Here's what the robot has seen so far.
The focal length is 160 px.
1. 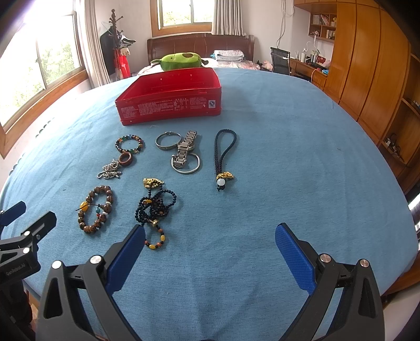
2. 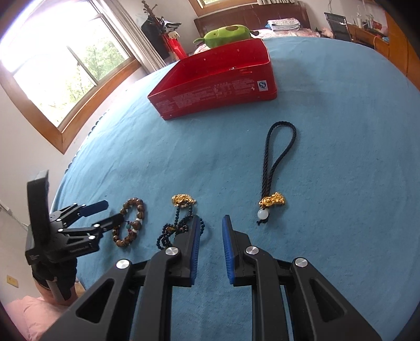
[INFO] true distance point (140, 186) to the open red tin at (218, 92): 21 centimeters.
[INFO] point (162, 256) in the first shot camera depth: 16 centimeters.
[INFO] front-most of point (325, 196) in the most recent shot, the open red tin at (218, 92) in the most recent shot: Point (325, 196) in the most recent shot.
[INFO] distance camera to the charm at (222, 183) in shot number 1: 22 centimeters.
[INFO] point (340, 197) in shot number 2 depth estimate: 13 centimeters.
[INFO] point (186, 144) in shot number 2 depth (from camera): 26 centimeters.
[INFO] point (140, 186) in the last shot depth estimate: 25 centimeters.
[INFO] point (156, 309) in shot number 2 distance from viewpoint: 4 centimeters.
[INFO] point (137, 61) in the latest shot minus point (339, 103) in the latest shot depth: 142 centimeters.
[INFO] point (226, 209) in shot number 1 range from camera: 21 centimeters.
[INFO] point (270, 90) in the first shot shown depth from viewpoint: 50 centimeters.
